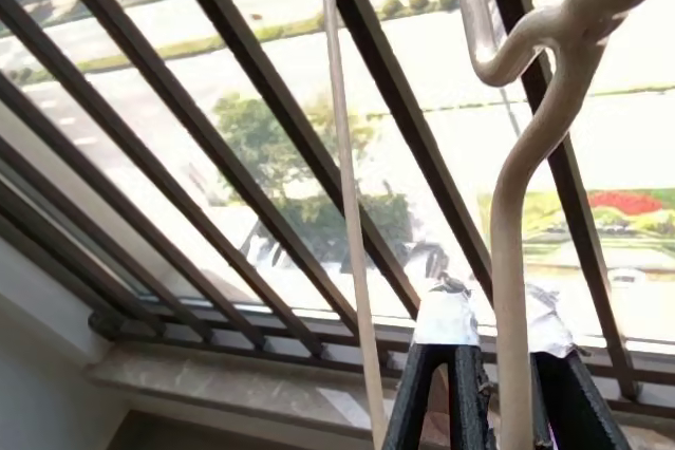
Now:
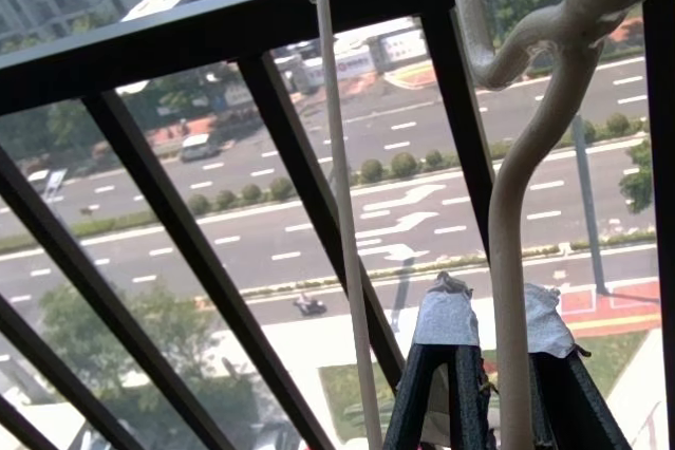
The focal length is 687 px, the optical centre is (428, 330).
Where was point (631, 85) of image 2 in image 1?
out of view
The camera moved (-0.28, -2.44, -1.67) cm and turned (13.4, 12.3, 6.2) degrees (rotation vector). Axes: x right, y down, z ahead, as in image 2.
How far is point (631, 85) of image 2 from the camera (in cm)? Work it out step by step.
In image 1: out of view, so can't triangulate
Estimated depth ~ 48.7 cm
